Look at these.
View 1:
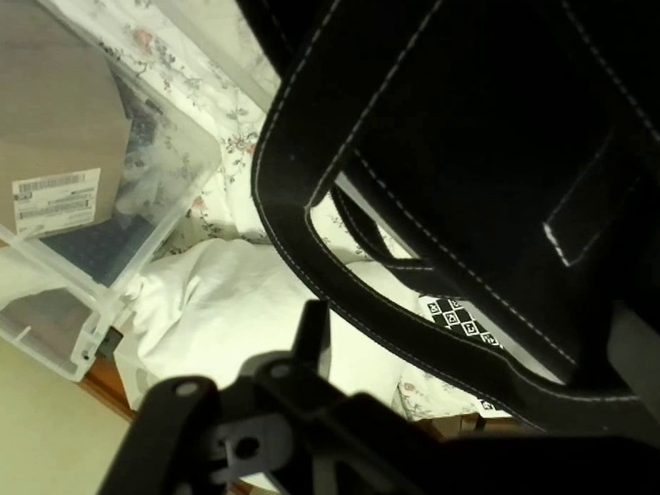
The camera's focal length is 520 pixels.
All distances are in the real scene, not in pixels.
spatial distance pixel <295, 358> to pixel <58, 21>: 0.69 metres
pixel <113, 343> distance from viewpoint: 0.68 metres
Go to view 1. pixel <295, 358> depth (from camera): 0.12 metres
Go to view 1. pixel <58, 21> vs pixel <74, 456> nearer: pixel <58, 21>
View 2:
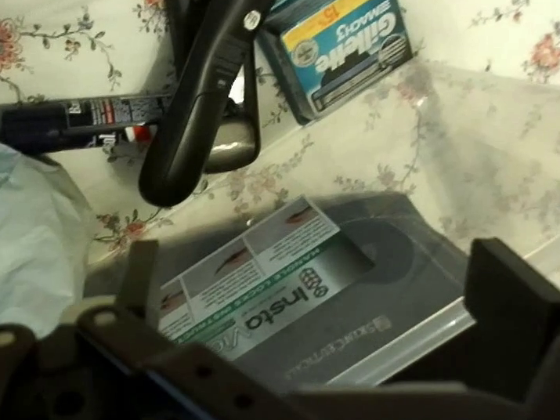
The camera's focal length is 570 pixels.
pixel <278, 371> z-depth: 0.29 metres
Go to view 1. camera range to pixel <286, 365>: 0.12 metres
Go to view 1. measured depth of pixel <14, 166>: 0.60 metres
